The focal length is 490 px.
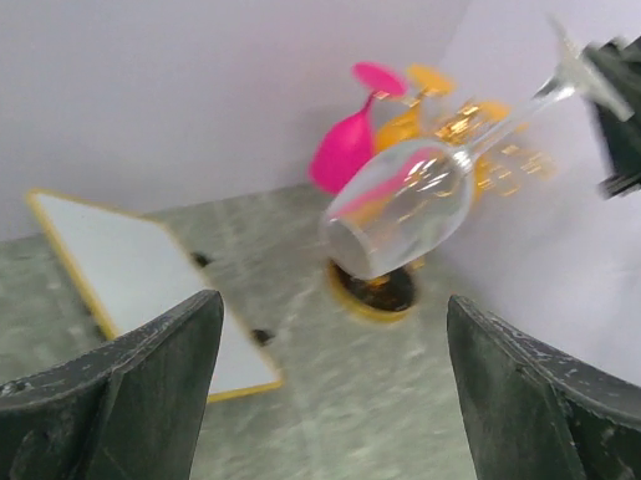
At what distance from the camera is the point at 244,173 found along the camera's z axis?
815 mm

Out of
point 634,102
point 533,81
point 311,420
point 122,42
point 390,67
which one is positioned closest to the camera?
point 634,102

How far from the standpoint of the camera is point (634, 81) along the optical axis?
0.262 metres

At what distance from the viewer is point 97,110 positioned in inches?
23.11

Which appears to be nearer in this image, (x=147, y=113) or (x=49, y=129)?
(x=49, y=129)

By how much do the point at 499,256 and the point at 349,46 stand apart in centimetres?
44.0

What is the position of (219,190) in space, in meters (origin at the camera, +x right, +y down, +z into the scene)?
(-0.165, -0.081, 0.809)

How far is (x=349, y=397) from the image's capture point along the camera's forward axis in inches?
24.70

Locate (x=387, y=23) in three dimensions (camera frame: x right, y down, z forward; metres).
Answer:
(0.105, -0.338, 0.755)

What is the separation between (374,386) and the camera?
0.653 metres

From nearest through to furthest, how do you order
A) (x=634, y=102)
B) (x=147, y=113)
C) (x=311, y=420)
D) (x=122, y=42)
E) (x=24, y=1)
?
(x=634, y=102)
(x=24, y=1)
(x=122, y=42)
(x=311, y=420)
(x=147, y=113)

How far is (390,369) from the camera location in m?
0.680

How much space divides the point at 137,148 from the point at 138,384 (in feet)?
2.045

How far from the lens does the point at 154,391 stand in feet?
0.329

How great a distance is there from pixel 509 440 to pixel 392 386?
1.947 feet

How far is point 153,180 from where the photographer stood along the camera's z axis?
0.714m

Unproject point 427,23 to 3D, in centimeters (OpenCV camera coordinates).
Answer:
(17.8, -36.1, 80.2)

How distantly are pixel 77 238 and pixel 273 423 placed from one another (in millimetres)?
299

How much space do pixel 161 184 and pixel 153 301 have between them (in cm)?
25.9

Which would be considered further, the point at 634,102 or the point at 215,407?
the point at 215,407

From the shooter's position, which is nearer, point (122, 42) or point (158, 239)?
point (122, 42)

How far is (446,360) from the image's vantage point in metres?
0.728

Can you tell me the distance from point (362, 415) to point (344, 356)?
8.8 cm
